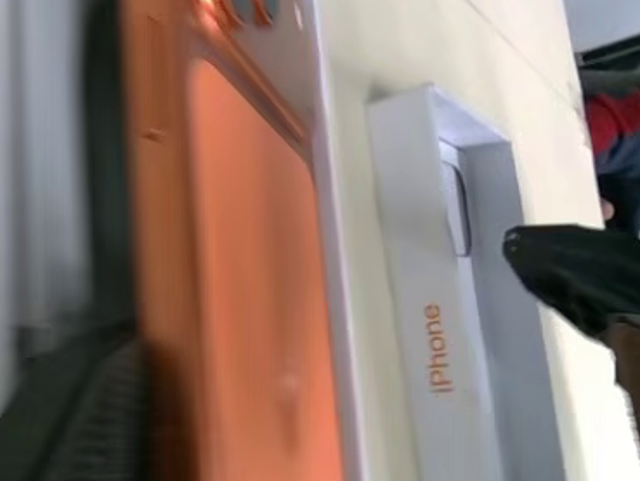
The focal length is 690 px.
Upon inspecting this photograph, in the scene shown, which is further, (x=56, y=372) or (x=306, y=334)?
(x=306, y=334)

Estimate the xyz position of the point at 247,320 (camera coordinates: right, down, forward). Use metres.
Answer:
(-0.011, 0.012, 0.103)

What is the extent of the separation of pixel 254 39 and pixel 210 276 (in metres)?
0.056

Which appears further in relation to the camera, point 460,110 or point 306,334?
point 460,110

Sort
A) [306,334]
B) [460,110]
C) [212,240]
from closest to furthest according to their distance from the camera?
[212,240] < [306,334] < [460,110]

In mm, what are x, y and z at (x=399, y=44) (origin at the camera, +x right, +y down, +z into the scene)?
(38, -92, 327)

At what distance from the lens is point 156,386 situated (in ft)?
0.282

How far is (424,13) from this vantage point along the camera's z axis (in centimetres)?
36.8

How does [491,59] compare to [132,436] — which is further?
[491,59]

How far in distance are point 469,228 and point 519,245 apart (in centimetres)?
14.1

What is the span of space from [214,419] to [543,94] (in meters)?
0.652

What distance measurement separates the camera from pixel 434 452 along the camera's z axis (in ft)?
0.821

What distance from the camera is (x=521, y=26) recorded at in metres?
0.609

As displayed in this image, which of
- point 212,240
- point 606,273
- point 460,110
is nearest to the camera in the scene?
point 212,240

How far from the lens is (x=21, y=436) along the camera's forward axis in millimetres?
64

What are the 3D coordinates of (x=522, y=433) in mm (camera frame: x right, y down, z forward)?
(100, 95, 330)

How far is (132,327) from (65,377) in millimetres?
18

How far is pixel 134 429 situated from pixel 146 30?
5.7 centimetres

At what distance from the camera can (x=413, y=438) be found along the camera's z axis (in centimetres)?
25.2

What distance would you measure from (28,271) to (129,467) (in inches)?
1.53

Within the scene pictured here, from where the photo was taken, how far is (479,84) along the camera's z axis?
1.432ft

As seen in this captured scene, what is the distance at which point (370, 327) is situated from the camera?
244mm

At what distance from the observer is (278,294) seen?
121 millimetres
